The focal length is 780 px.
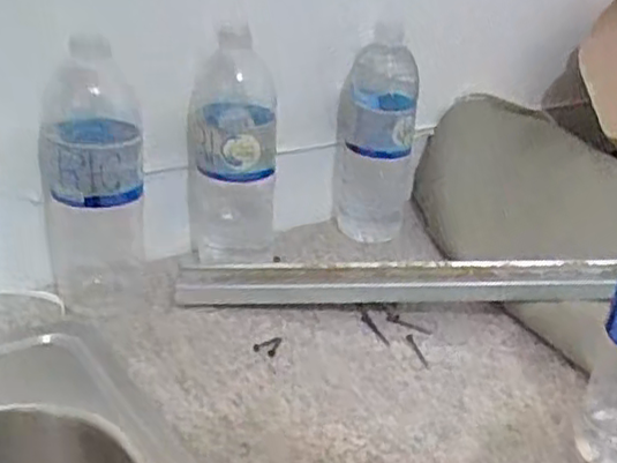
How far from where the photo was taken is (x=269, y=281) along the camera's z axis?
0.797m

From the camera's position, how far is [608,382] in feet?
2.033

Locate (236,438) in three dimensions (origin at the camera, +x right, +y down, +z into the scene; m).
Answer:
(-0.055, 0.161, 0.612)

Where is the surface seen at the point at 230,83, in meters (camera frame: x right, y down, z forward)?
(-0.085, -0.161, 0.868)

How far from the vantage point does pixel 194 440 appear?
0.606 metres

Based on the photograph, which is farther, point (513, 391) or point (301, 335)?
point (301, 335)

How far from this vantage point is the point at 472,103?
3.287 ft

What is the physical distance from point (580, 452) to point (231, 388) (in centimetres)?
29.8

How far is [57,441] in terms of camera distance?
64.7cm

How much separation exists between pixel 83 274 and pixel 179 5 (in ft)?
0.943

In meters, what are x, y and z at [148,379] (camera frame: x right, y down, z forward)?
(-0.135, 0.126, 0.675)

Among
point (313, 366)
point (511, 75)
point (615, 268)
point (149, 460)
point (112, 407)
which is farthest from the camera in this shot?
point (511, 75)

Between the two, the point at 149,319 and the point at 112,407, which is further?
the point at 149,319

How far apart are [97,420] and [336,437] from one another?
0.616 feet

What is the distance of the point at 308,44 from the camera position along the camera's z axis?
2.954ft

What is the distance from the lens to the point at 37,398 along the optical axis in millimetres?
638

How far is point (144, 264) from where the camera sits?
0.854m

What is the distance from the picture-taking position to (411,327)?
761 mm

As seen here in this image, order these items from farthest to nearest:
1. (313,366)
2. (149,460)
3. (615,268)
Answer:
(615,268) → (313,366) → (149,460)

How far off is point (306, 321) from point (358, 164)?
22.7cm

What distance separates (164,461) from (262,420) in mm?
88

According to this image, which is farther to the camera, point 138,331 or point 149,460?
point 138,331

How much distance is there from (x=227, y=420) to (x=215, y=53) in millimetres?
353
